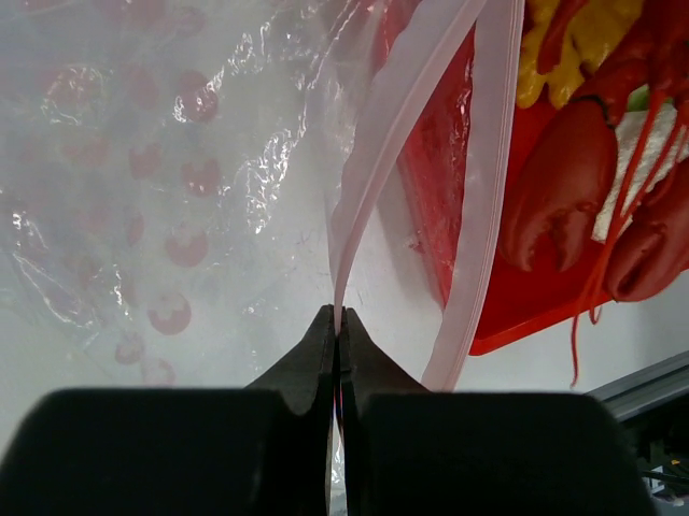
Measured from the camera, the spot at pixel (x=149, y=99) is 11 in away.
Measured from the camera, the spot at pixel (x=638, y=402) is 17 in away.
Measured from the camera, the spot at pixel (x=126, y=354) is 12 in away.
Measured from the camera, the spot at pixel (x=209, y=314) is 12 in away.
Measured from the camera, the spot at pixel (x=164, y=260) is 12 in away.
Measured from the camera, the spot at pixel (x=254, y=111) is 11 in away.
